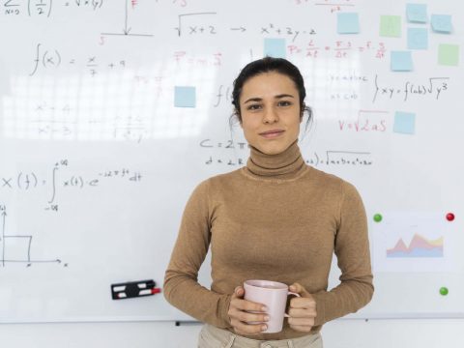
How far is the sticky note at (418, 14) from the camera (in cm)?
130.0
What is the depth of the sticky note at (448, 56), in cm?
130.7
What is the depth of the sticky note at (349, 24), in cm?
128.9
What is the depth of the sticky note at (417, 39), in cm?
130.1
